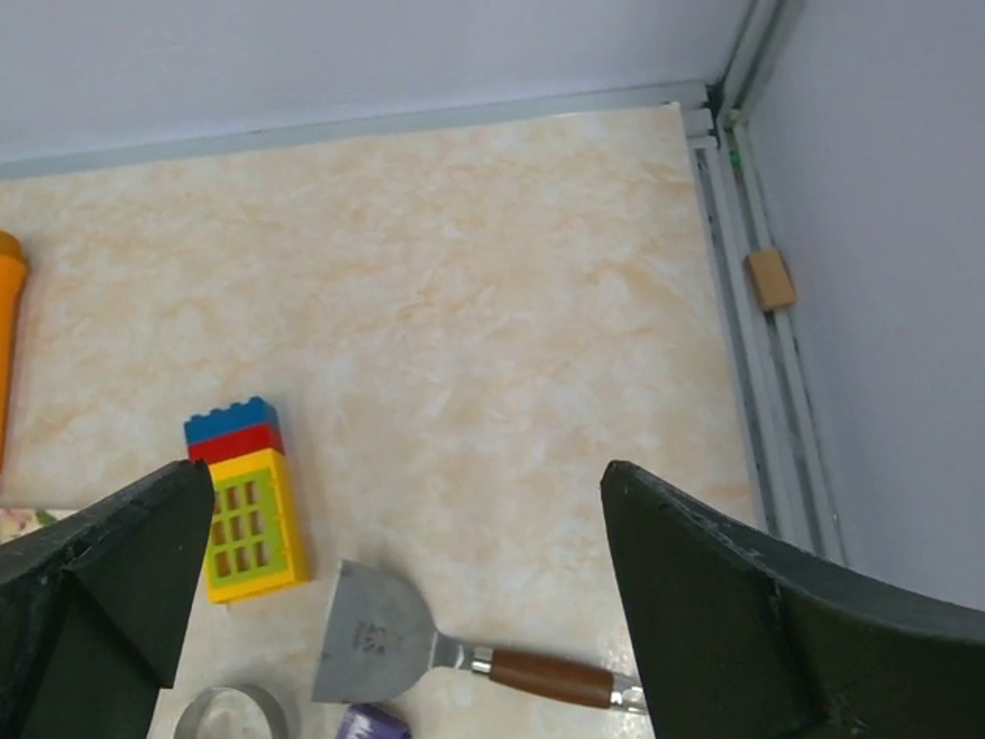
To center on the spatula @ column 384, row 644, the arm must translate left.
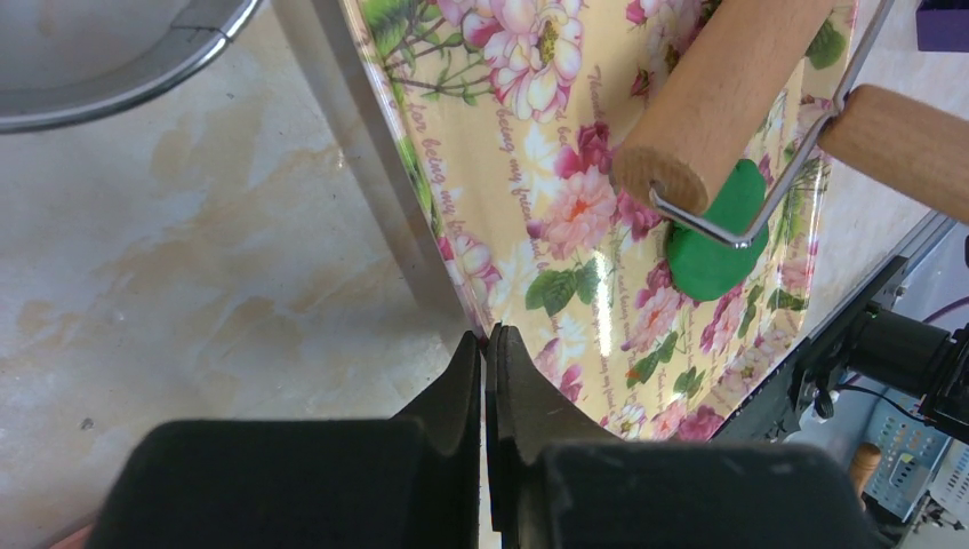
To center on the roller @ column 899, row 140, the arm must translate right.
